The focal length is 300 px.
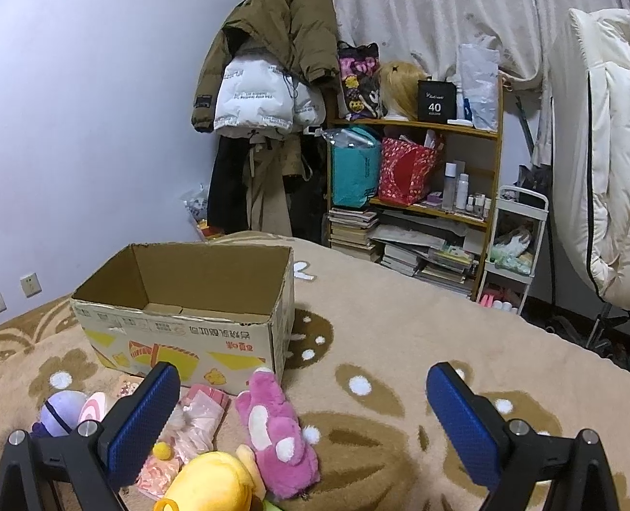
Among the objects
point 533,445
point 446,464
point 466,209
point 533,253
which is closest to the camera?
point 533,445

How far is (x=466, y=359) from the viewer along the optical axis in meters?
0.330

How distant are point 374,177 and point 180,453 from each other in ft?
3.609

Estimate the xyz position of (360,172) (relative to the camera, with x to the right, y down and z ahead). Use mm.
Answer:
(175, -320, 1100)

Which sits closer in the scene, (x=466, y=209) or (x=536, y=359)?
(x=536, y=359)

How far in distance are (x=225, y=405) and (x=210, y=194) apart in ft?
3.737

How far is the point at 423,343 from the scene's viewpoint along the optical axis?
1.198 ft

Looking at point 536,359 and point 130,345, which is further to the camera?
point 536,359

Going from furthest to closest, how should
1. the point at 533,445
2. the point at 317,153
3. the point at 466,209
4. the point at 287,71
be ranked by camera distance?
1. the point at 317,153
2. the point at 466,209
3. the point at 287,71
4. the point at 533,445

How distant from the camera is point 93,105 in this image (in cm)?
84.8

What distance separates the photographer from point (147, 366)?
275 mm

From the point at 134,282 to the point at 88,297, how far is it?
0.321ft

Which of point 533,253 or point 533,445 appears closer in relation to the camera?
point 533,445

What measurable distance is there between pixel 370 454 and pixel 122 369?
296mm

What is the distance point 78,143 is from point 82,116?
0.381 ft

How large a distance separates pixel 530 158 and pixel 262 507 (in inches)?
53.22

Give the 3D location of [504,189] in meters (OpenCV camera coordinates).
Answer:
(0.638, -0.236, 0.841)

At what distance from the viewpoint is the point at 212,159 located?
4.527 ft

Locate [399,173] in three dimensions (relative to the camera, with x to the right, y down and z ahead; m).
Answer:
(0.318, -0.310, 1.058)

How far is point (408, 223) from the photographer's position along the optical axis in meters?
1.155

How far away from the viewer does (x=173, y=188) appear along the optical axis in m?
1.263

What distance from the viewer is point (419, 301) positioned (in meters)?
0.463

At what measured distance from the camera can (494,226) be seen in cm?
88.5
